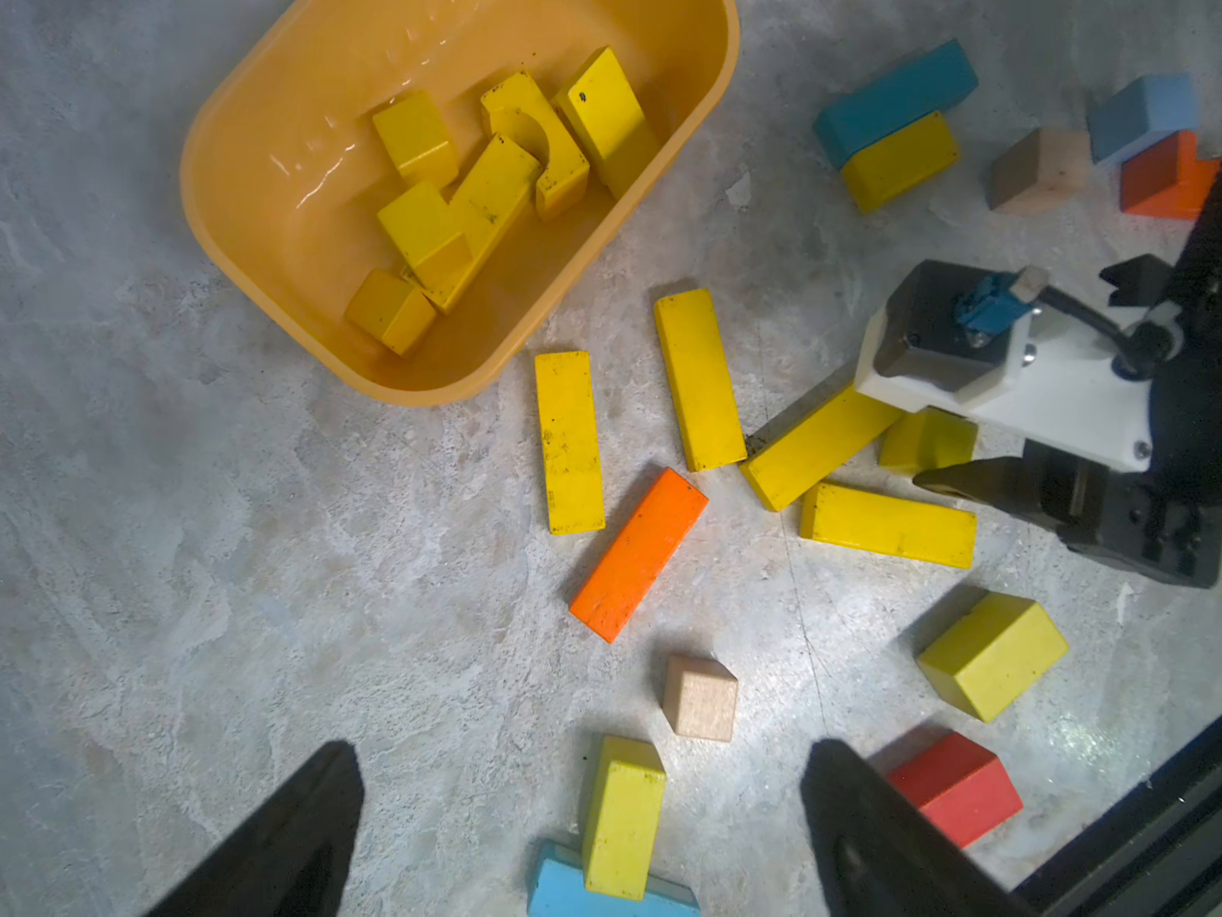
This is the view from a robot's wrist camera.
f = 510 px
Jaw opening for the short yellow block at [690, 335]? Use millimetres. Reply in plain English. To grasp the short yellow block at [690, 335], the gripper must open about 33 millimetres.
Depth estimate for the yellow brick at [562, 371], please. Use millimetres. Reply in plain English. Measured from the camera, the yellow brick at [562, 371] is 271 millimetres away.
